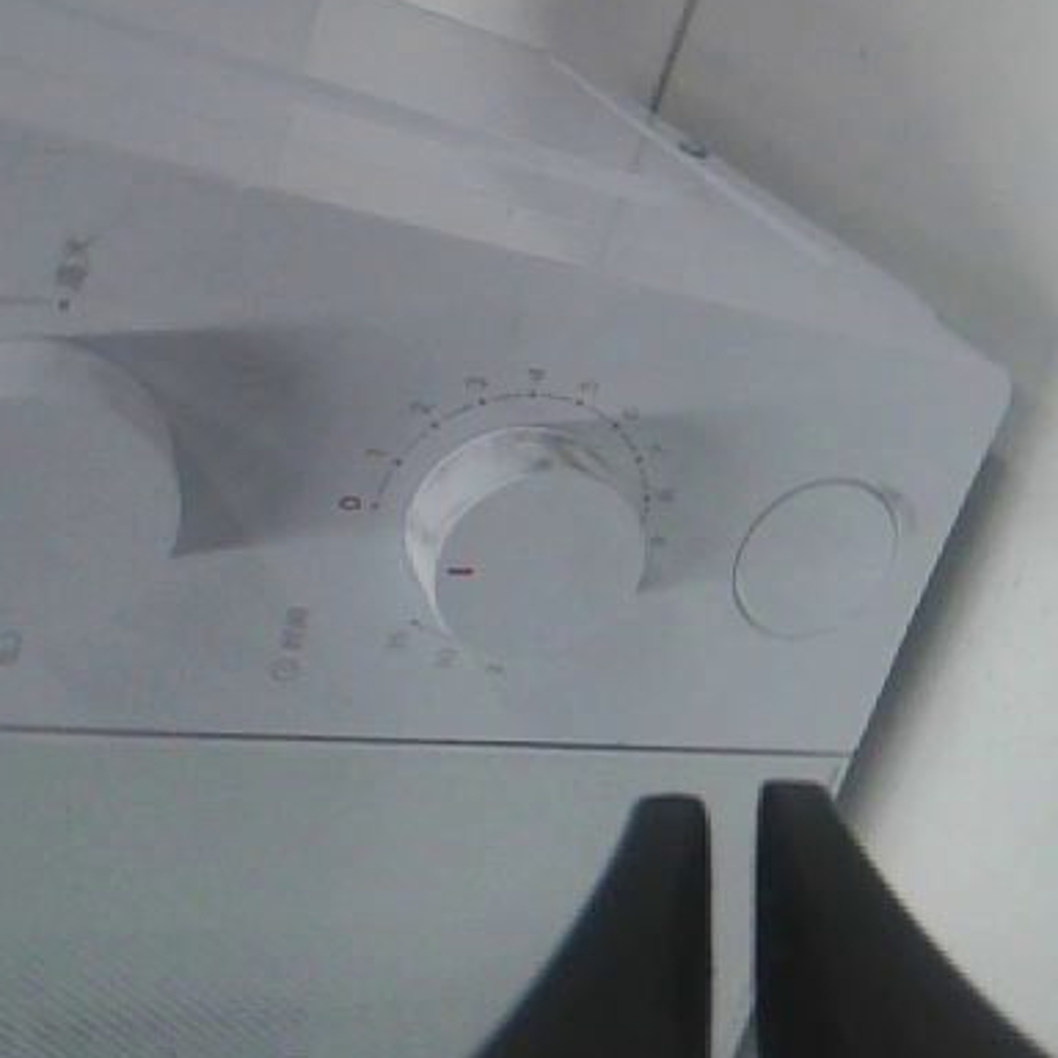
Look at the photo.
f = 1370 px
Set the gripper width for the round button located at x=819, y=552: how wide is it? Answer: 3.4 centimeters.
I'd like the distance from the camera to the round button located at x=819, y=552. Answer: 26.0 centimeters.
